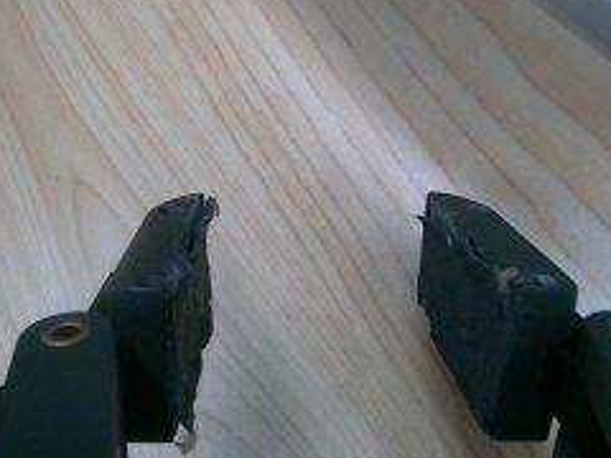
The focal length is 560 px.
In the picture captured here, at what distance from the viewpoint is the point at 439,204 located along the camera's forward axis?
0.093 meters

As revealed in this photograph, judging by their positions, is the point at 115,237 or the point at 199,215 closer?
the point at 199,215

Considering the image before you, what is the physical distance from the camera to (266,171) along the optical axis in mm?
142

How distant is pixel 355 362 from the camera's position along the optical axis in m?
0.124

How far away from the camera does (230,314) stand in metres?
0.135

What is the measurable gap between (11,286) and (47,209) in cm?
2.4

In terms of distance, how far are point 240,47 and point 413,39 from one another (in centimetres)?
4.8

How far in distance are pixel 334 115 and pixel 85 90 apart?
0.082 meters

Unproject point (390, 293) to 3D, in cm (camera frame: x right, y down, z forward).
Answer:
(1.9, 1.4, 12.6)

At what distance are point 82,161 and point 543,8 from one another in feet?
0.427

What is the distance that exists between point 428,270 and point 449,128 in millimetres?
50

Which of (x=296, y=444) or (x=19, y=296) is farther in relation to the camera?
(x=19, y=296)

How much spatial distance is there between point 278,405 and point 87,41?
128 mm

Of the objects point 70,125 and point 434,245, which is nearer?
point 434,245

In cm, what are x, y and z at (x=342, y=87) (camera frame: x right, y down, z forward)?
(0.9, -3.7, 14.3)

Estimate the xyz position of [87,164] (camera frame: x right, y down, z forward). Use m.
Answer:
(-0.064, -0.019, 0.159)

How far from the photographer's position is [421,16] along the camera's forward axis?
142 mm

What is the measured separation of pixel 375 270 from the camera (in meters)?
0.128

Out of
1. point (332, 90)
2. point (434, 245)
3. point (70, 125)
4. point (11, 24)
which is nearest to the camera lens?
point (434, 245)

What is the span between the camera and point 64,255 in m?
0.153

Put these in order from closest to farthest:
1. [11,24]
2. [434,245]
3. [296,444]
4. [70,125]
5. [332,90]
1. [434,245]
2. [296,444]
3. [332,90]
4. [70,125]
5. [11,24]

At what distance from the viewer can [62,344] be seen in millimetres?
66

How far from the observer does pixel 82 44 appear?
0.567 feet
